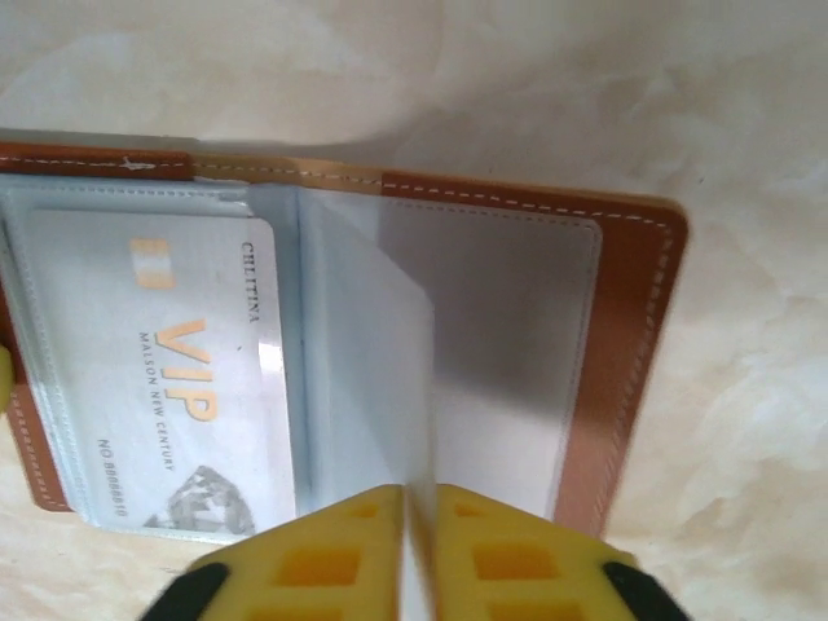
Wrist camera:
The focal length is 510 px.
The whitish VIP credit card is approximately 55 millimeters in width.
